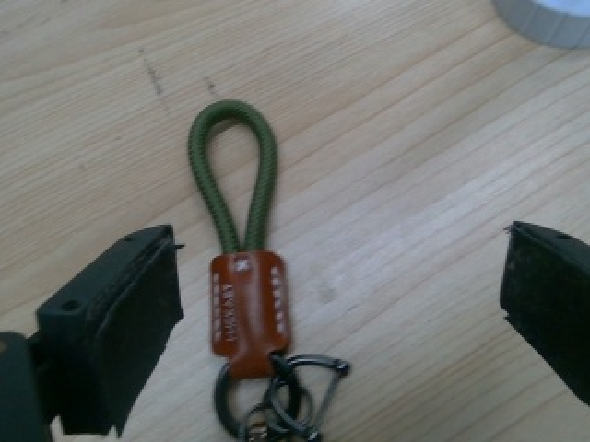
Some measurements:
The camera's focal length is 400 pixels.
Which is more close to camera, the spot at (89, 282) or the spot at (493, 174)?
the spot at (89, 282)
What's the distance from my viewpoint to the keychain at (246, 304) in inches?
about 5.0 inches
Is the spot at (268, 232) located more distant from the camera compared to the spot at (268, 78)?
no
